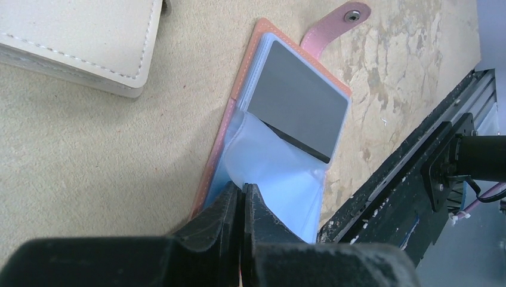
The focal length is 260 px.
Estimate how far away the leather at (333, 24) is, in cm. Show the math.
Physical size ~ 1.8 cm
Opposite edges: (326, 15), (341, 34)
Apparent size = sqrt((341 - 326)**2 + (34 - 15)**2) = 24 px
Distance = focal length * physical size / apparent size = 260 * 1.8 / 24 = 19.5 cm
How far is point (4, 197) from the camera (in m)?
0.10
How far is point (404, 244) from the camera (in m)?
0.29
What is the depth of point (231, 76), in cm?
15.8
